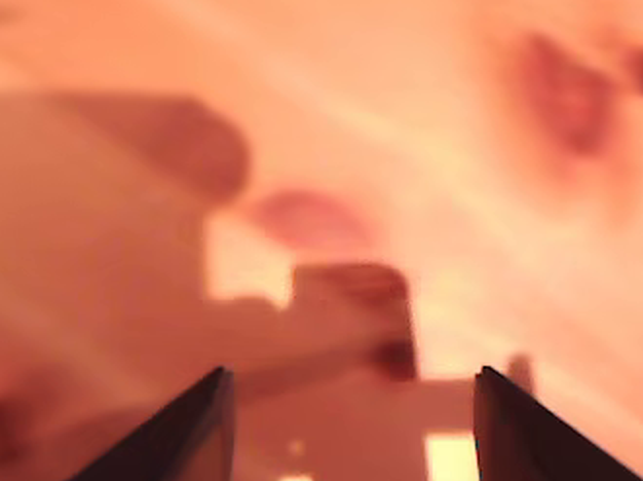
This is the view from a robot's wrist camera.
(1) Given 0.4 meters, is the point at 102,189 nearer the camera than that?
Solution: yes
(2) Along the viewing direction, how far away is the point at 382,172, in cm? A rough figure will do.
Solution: 24 centimeters
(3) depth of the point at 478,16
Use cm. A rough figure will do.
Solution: 25 centimeters
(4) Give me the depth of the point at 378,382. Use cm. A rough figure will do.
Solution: 24 centimeters
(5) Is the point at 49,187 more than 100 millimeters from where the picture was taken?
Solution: yes
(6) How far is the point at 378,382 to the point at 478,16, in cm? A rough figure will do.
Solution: 11 centimeters
